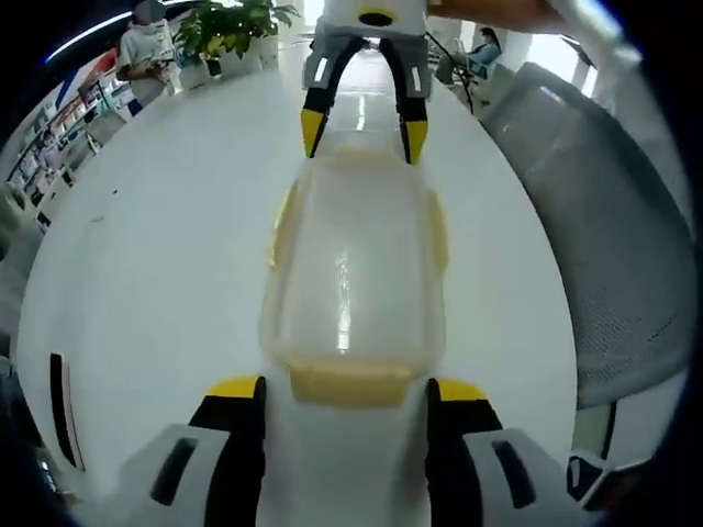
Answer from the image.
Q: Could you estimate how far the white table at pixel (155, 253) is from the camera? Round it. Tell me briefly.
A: Approximately 16 cm.
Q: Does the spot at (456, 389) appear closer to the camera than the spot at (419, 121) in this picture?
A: yep
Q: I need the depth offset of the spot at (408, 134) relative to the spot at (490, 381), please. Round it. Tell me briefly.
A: by 5 cm
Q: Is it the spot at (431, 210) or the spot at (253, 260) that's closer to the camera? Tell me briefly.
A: The spot at (253, 260) is closest.
